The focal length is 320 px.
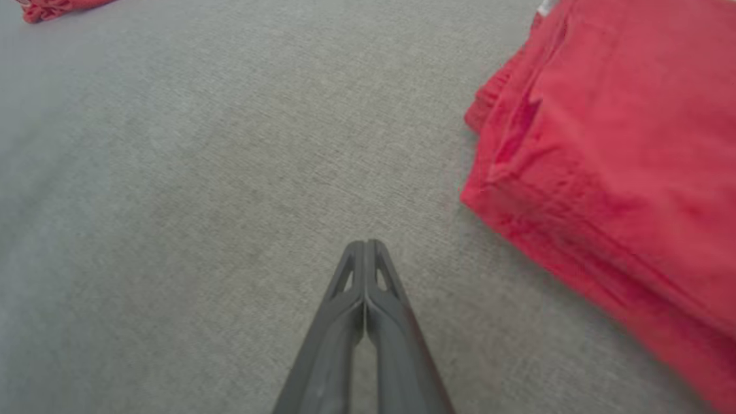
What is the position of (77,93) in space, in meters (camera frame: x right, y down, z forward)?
(-0.202, -0.079, 0.230)

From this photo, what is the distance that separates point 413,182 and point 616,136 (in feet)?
0.246

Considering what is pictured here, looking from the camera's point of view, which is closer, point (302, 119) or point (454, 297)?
point (454, 297)

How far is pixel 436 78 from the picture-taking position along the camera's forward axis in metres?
0.186

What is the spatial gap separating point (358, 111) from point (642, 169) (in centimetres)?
12.8

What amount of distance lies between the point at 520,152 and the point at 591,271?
0.041 metres

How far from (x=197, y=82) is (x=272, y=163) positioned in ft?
0.313

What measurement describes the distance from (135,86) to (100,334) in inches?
6.53

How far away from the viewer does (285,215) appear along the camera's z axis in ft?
0.482

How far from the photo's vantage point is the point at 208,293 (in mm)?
133

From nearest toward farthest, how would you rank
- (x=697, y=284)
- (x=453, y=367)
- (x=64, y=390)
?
(x=697, y=284) → (x=453, y=367) → (x=64, y=390)

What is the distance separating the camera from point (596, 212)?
0.079m

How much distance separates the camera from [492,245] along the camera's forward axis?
123 millimetres

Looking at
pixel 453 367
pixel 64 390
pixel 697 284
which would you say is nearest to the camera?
pixel 697 284

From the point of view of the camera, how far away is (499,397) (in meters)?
0.095

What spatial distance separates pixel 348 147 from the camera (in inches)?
6.43

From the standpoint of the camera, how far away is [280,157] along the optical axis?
16.6 cm

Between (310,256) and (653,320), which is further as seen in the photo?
(310,256)

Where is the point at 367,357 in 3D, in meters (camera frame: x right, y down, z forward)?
(0.000, 0.053, 0.108)

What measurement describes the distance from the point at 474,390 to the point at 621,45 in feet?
0.425

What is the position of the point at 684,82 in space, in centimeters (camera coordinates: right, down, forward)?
(10.6, -4.2, 10.4)

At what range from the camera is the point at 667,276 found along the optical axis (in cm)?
7.2

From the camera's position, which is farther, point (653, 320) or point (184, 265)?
point (184, 265)
